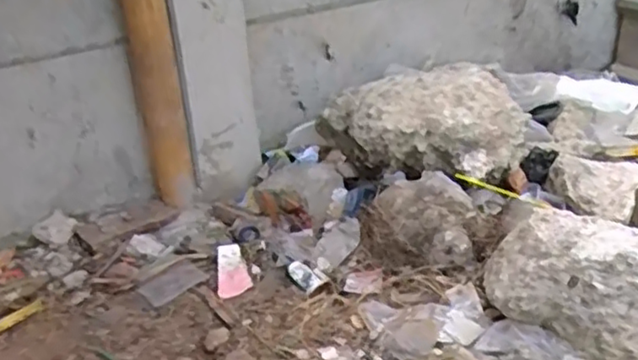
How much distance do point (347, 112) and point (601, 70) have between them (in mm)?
1035

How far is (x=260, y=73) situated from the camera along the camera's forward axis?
1.558m

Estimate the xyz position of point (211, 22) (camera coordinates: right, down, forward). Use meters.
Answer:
(-0.235, -0.343, 1.438)

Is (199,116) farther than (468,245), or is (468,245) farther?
(199,116)

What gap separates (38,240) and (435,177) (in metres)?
0.882

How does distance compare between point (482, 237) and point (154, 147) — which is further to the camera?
point (154, 147)

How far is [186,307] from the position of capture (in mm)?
1274

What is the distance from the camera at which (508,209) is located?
1.402 m

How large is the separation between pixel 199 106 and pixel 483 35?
85.6cm

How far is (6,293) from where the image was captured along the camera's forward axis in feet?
4.412

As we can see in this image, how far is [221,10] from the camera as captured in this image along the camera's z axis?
144.3 cm

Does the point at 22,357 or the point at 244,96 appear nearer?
the point at 22,357

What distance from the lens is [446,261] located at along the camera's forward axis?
50.63 inches

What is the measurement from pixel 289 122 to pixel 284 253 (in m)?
0.398

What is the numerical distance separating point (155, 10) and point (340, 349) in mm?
761

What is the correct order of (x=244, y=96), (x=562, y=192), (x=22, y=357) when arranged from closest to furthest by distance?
(x=22, y=357), (x=562, y=192), (x=244, y=96)

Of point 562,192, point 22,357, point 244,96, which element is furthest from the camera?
point 244,96

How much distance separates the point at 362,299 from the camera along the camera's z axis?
1.272 metres

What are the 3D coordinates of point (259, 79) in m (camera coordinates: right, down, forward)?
(-0.141, -0.238, 1.566)

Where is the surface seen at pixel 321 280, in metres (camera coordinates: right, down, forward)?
(0.006, 0.205, 1.342)

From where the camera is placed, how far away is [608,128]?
5.414 feet

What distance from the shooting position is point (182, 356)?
1.198m

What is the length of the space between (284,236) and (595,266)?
2.198 ft
